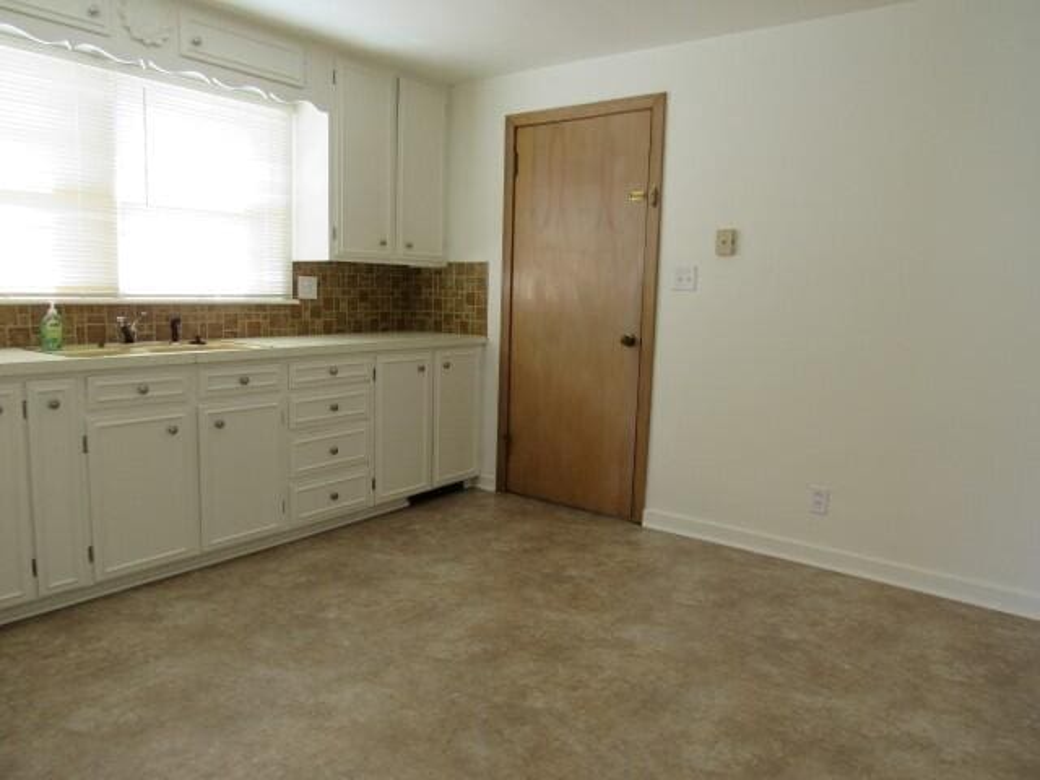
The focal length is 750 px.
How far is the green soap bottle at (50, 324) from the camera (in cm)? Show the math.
Opposite edges: (51, 302), (52, 351)
Physical span ≈ 18.7 cm
Apparent span = sqrt((52 - 51)^2 + (351 - 302)^2) = 49 px
Depth = focal length * physical span / apparent span = 750 * 18.7 / 49 = 286.2 cm
